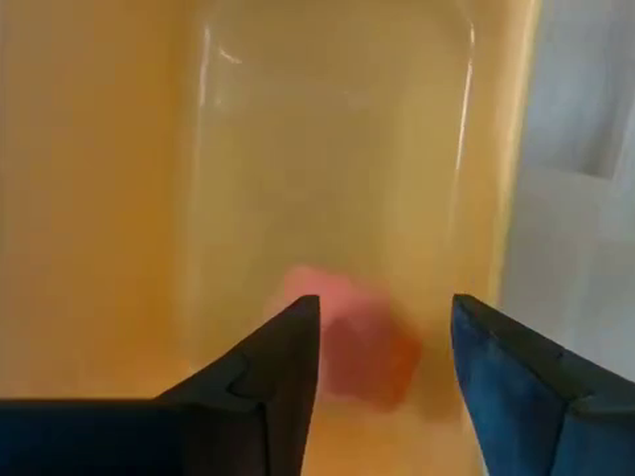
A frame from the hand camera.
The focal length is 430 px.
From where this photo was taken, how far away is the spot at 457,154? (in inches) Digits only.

5.9

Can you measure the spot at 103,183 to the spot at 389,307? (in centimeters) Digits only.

10.4

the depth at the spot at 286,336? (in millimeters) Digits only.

79

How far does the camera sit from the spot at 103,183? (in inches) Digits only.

5.5

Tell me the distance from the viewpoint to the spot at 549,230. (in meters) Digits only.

0.151

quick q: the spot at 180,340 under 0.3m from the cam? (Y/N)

Y.

